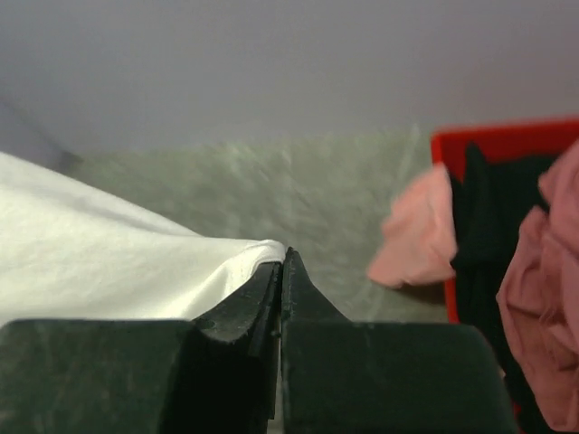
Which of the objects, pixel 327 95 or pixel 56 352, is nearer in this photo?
pixel 56 352

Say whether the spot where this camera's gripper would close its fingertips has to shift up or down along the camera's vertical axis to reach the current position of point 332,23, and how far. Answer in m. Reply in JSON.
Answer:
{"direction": "up", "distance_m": 0.283}

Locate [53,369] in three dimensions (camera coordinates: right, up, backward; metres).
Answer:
(-0.022, -0.014, -0.031)

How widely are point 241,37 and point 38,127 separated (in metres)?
0.575

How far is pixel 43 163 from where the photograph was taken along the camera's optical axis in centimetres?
82.4

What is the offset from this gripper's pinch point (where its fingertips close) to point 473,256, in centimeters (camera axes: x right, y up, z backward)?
(19.4, -2.5, -22.9)

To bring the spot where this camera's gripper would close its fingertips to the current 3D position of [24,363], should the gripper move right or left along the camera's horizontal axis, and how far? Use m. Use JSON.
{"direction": "left", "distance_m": 0.019}

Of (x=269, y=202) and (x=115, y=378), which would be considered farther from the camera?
(x=269, y=202)

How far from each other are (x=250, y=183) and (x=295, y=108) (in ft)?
0.550

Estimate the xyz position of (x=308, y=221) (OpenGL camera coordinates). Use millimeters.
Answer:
(21, -11, -610)

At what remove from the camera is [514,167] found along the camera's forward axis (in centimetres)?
47.8

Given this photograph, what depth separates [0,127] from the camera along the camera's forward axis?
73.7cm

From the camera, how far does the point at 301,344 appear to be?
0.107ft

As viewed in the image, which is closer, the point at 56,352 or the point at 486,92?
the point at 56,352

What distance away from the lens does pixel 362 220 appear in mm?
585

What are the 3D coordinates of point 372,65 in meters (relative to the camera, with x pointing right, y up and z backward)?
(0.114, 0.226, -0.535)

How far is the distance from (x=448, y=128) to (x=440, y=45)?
0.543 feet

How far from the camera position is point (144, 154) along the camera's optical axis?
82.6cm

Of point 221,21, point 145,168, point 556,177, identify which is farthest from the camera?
point 145,168

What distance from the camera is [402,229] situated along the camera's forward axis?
0.516 meters

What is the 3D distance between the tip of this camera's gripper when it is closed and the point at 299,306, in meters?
0.063

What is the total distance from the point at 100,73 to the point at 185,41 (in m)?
0.201

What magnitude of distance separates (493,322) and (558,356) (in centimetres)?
5.9

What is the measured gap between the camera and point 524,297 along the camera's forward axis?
1.100ft

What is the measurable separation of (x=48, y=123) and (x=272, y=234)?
1.930ft

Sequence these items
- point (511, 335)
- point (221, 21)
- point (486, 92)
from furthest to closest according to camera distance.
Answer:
point (486, 92)
point (221, 21)
point (511, 335)

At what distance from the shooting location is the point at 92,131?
2.570ft
